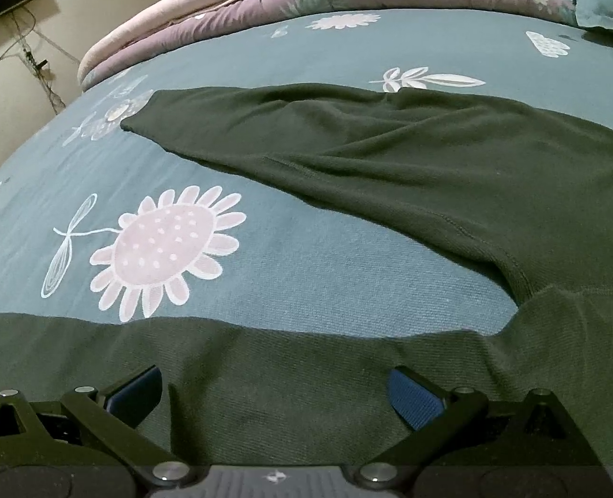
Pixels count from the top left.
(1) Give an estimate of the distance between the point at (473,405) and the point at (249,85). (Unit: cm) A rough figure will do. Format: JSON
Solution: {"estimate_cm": 47}
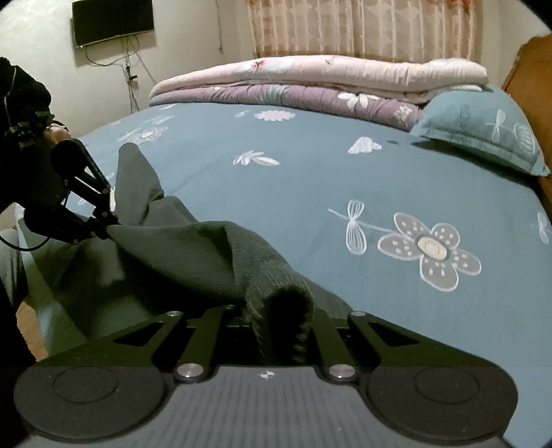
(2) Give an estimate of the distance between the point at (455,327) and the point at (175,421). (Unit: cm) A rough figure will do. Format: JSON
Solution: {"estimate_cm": 30}
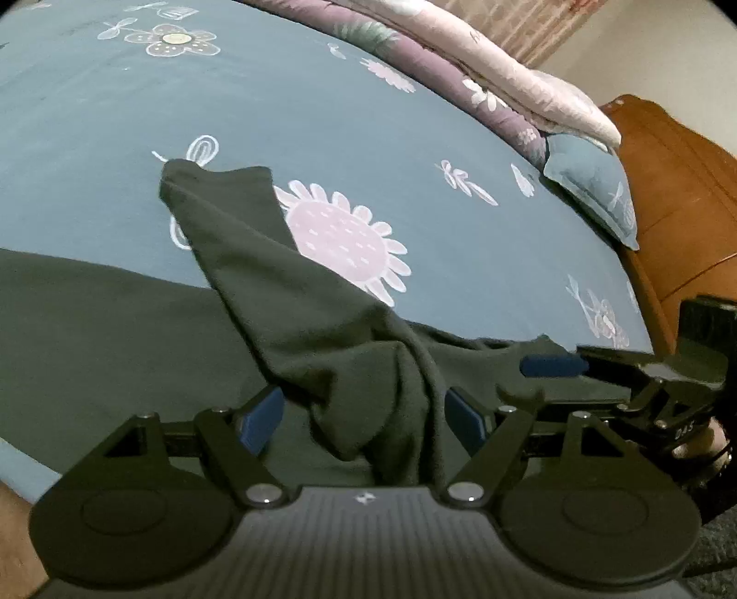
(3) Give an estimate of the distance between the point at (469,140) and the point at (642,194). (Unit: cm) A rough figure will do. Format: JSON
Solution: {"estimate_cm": 81}
